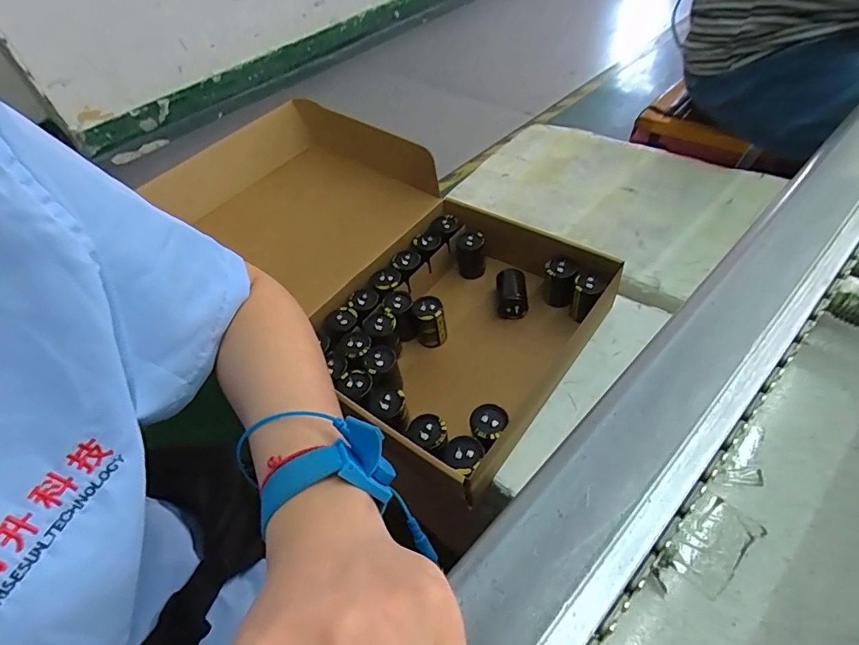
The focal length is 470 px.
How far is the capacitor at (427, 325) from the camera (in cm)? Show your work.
Opposite edges: (424, 296), (435, 348)
True size ~ 6.0 cm
Apparent size = sqrt((435 - 424)**2 + (348 - 296)**2) = 53 px
Depth = focal length * true size / apparent size = 470 * 6.0 / 53 = 53.2 cm
